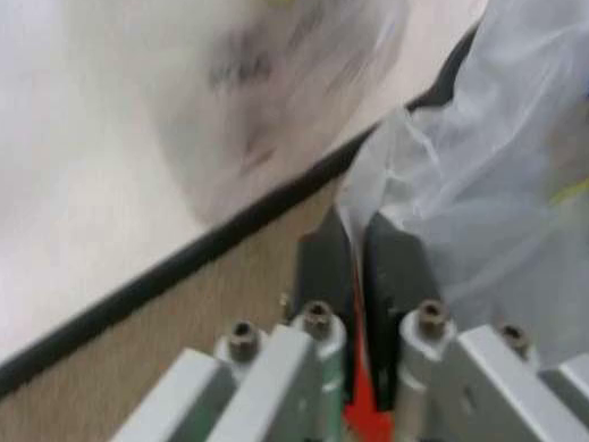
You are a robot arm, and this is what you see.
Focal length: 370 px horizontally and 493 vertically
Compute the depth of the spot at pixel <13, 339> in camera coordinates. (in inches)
Estimated at 18.8 in.
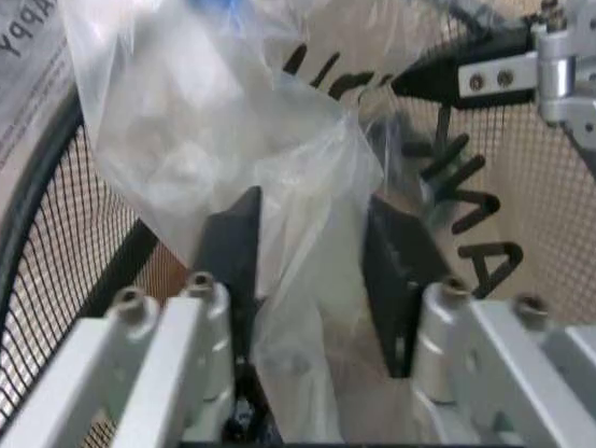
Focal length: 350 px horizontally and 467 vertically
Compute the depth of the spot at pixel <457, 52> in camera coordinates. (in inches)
Estimated at 6.1 in.
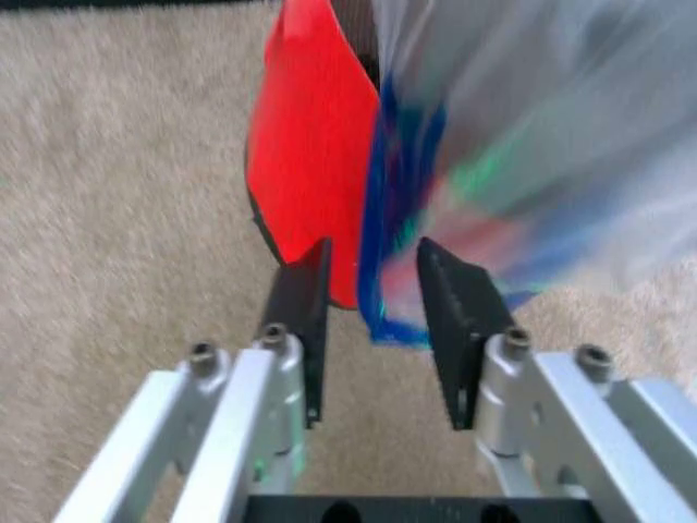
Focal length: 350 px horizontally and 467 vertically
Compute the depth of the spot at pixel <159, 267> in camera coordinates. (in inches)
Estimated at 15.0 in.
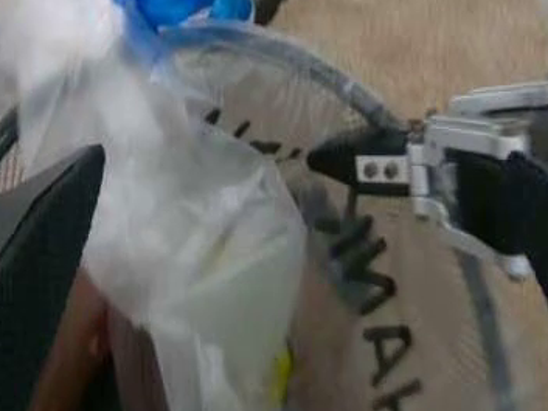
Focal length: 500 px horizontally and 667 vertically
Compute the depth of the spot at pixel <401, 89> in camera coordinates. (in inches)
Estimated at 28.0 in.
